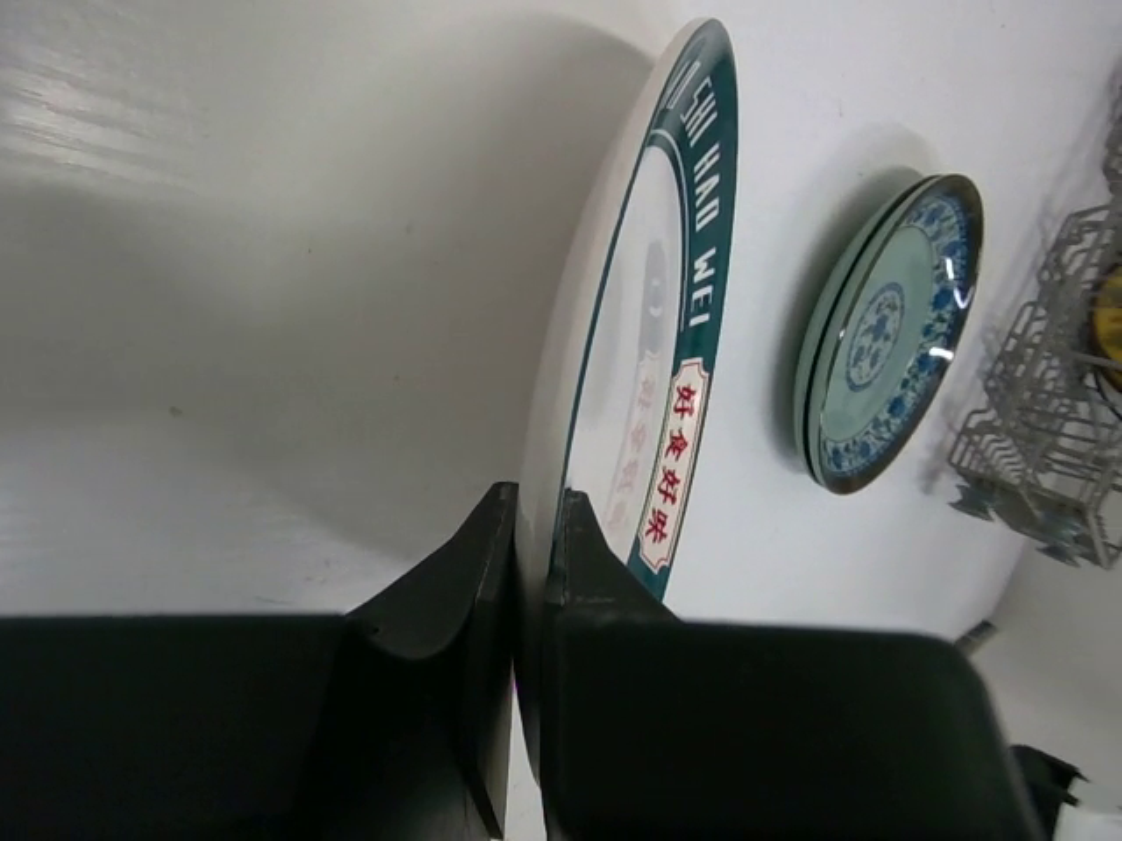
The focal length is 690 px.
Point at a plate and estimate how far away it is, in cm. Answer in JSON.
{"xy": [901, 307], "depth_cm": 33.3}
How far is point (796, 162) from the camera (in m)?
0.25
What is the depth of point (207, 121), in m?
0.12
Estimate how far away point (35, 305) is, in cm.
11.7
